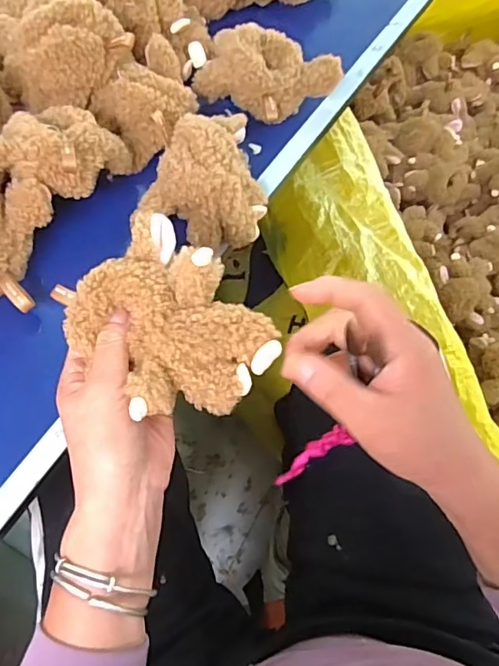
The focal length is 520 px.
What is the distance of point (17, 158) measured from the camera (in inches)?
15.17

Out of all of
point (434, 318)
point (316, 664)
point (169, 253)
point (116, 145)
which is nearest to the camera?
point (169, 253)

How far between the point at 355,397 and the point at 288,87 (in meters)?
0.341

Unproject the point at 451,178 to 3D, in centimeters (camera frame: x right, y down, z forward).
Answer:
(34.6, -26.5, 91.7)

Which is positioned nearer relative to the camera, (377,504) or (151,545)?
(151,545)

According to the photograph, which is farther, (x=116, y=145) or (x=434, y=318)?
(x=434, y=318)

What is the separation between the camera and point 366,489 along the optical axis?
1.527 ft

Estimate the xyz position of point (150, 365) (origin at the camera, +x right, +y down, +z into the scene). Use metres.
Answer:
(-0.061, 0.020, 0.313)

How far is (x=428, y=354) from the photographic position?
0.978 feet

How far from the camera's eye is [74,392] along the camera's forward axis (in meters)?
0.313

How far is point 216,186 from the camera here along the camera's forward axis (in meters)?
0.413

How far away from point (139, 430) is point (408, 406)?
0.516 ft

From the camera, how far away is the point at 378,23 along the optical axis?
63.0 centimetres

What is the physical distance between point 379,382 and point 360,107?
774mm

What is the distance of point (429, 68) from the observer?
1070 mm

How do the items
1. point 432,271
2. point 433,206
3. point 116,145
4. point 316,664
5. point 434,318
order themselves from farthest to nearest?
point 433,206
point 432,271
point 434,318
point 116,145
point 316,664

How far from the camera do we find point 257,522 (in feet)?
2.902

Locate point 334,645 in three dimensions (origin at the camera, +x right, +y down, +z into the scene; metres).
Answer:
(0.066, 0.246, 0.407)

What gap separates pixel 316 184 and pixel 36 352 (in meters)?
0.493

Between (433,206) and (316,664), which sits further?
(433,206)

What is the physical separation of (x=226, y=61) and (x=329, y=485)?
41.5 cm

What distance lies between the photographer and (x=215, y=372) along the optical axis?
309 mm

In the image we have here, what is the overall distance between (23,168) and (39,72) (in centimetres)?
10.0
